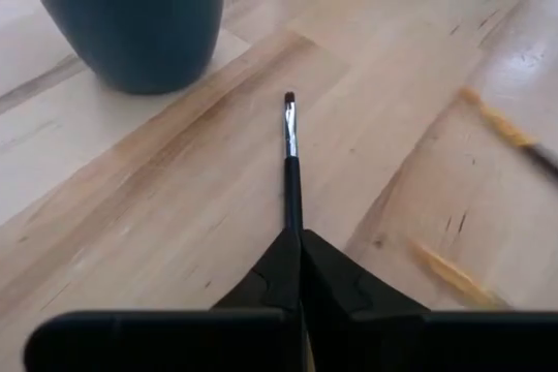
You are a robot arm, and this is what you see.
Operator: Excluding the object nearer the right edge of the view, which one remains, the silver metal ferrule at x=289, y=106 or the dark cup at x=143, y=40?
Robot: the dark cup
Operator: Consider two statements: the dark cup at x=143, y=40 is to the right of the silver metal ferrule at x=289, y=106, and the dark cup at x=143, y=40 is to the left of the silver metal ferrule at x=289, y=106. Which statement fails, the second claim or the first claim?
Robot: the first claim
